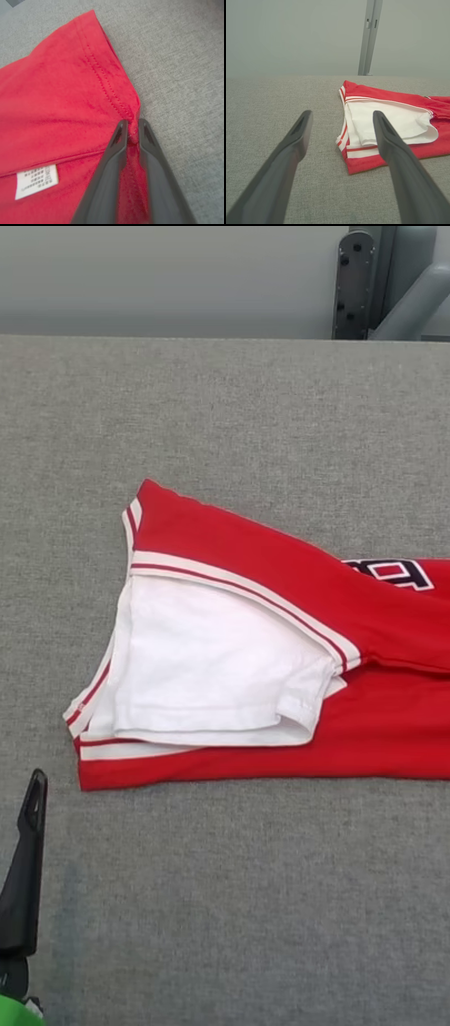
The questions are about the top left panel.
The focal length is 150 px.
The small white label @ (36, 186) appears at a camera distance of 102 millimeters.
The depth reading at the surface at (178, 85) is 97 millimeters.
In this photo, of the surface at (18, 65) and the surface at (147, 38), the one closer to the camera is the surface at (147, 38).
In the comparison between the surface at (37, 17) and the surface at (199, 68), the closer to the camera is the surface at (199, 68).
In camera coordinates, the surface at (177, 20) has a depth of 115 millimeters.
